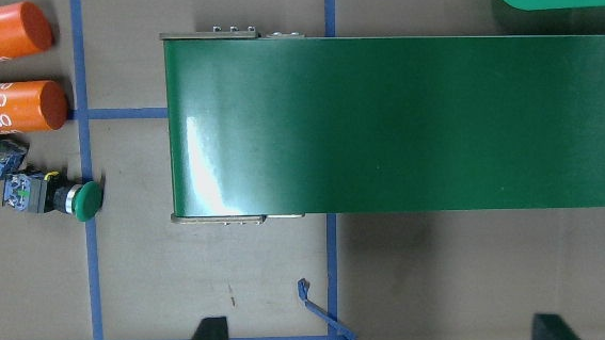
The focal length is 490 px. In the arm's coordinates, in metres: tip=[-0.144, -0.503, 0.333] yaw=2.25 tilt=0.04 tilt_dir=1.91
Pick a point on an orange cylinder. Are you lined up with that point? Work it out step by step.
Orange cylinder: pixel (32, 104)
Going straight down, the gripper lands at: (346, 174)
Error right in the picture ≈ -0.274 m
Error up in the picture ≈ 0.060 m
Picture right, in the arm's axes = (cos(yaw), sin(yaw)) = (cos(2.25), sin(2.25)) = (-0.628, 0.778)
Picture up, in the arm's axes = (-sin(yaw), cos(yaw)) = (-0.778, -0.628)
Move = error right · picture right + error up · picture up = -0.274 · (-0.628, 0.778) + 0.060 · (-0.778, -0.628) = (0.125, -0.251) m
Target = tip + move = (-0.144, -0.503) + (0.125, -0.251) = (-0.019, -0.754) m
Distance to move = √(0.125² + (-0.251)²) = 0.280 m
Lined up (within 0.02 m)? 0.280 ≥ 0.02, so no
